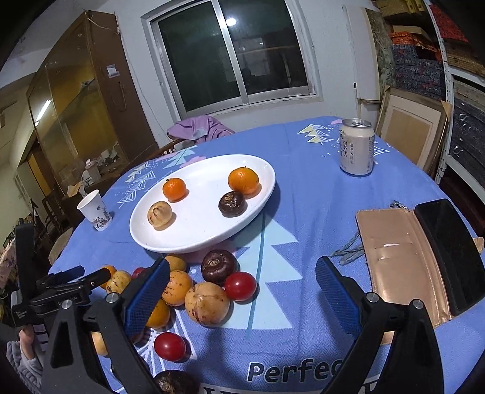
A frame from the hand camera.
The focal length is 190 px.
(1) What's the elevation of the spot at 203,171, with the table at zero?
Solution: approx. 1.6 cm
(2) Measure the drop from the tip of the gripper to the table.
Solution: approx. 7.0 cm
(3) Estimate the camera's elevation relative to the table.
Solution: approx. 17.7 cm
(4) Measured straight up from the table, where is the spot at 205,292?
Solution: approx. 3.4 cm
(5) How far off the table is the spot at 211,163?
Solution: approx. 2.5 cm
